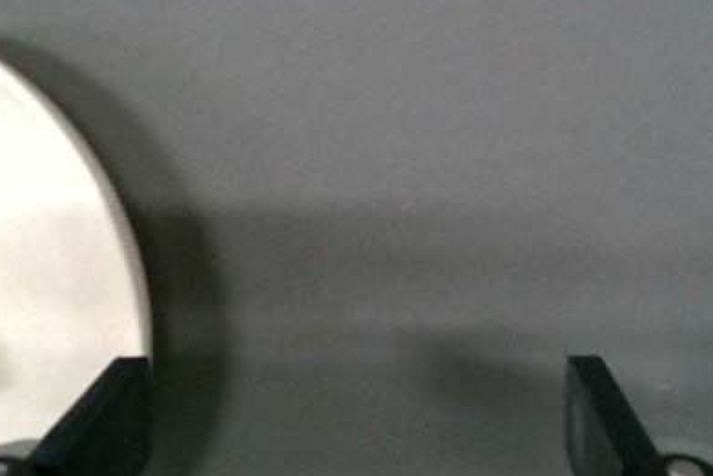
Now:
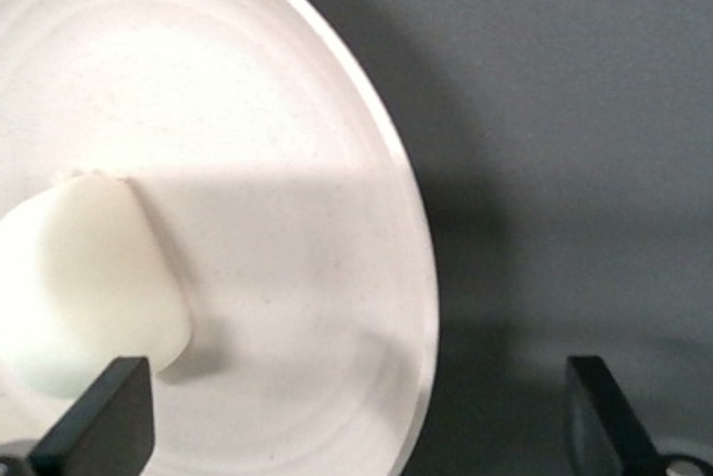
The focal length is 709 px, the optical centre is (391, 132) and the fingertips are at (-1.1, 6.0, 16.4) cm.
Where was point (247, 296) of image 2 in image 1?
[26, 325]
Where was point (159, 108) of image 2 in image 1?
out of view
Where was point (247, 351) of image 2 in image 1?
[27, 371]
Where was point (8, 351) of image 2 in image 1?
out of view
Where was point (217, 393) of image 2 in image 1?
[6, 408]
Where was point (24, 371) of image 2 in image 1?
out of view
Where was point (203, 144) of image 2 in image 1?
out of view
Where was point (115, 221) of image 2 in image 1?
out of view
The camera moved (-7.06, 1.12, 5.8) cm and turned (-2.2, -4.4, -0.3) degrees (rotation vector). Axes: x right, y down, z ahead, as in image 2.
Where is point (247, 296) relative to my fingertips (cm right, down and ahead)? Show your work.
Match in image 1: (26, 325)
Lens distortion: small
With the camera's turn undone = (26, 325) rotated by (2.2, 4.4, 0.3) degrees = (95, 288)
Shift in x = 95 - 247 = -152 px
Pixels from centre = 95 - 391 = -296 px
Depth = (focal length * move right - pixels from centre * move ahead) / shift = (709 * (-7.06) - (-296) * 5.8) / (-152) = (-5005.54 - (-1716.8)) / (-152) = -3288.74 / (-152) = 21.6 cm
Right of the camera = (x - centre x) * depth / focal length = (247 - 391) * 21.6 / 709 = -4.4 cm
Down from the camera = (y - centre y) * depth / focal length = (296 - 132) * 21.6 / 709 = 5.0 cm
Offset = (right, down, depth) - fingertips = (-4.4, 5.0, 21.6) - (-1.1, 6.0, 16.4) = (-3.3, -1.0, 5.2) cm
Is that point where the fingertips would close? no
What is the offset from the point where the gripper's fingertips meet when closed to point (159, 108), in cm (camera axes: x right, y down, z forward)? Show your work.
Match in image 1: out of view, so can't triangulate
Depth ~ 20.6 cm
Right of the camera = (x - centre x) * depth / focal length = (159 - 391) * 20.6 / 709 = -6.7 cm
Down from the camera = (y - centre y) * depth / focal length = (108 - 132) * 20.6 / 709 = -0.7 cm
Offset = (right, down, depth) - fingertips = (-6.7, -0.7, 20.6) - (-1.1, 6.0, 16.4) = (-5.6, -6.7, 4.2) cm
Is that point where the fingertips would close? no
